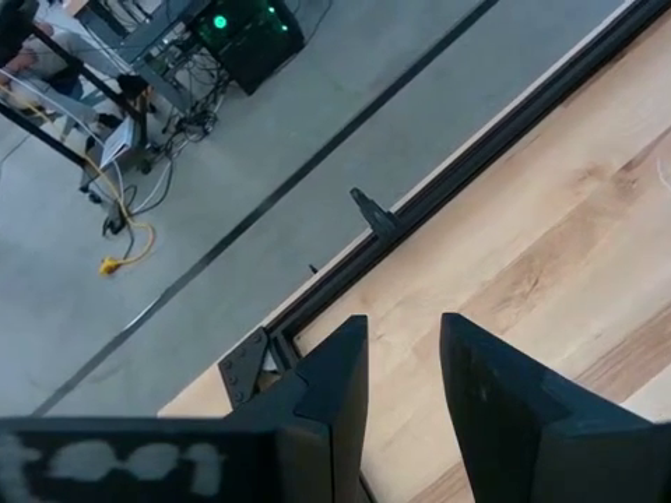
Operator: Could you estimate how far pixel (28, 57) is from the camera (m)? Number only.
Robot: 2.91
Operator: Judging by depth only, is pixel (642, 59) nearer to the viewer than pixel (471, 99)? Yes or no?
Robot: yes
Operator: Give me the range from the camera to pixel (115, 130). In m, please. Number only.
Robot: 3.23
Operator: What's the camera depth reading for pixel (28, 155) (m)? Number only.
Robot: 4.35
Operator: the depth at pixel (640, 372) (m)? Number only.
Robot: 0.28
Operator: Depth reading at pixel (150, 211) (m)? Number only.
Robot: 2.72
